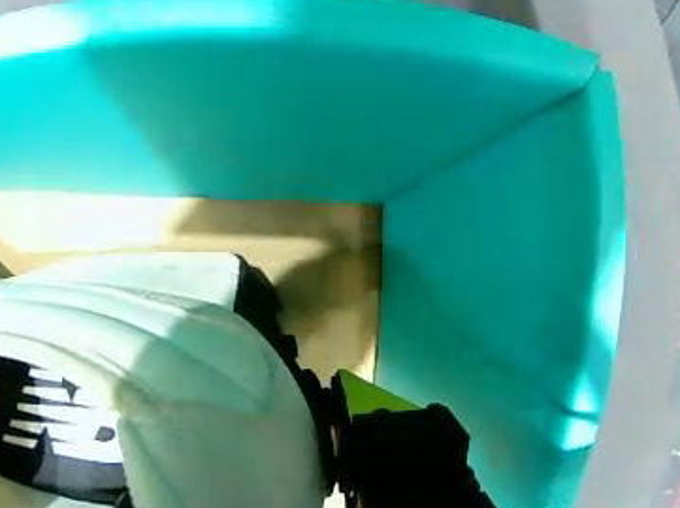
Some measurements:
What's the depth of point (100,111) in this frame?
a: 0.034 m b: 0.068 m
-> b
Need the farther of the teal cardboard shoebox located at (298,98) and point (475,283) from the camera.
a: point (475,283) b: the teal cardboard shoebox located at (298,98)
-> a
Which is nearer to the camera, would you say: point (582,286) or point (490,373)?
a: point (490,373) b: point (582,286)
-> b
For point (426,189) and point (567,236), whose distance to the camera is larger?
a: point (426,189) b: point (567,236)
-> a
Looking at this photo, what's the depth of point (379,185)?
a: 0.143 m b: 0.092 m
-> a
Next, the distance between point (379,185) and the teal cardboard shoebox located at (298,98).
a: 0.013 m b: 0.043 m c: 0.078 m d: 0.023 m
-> c
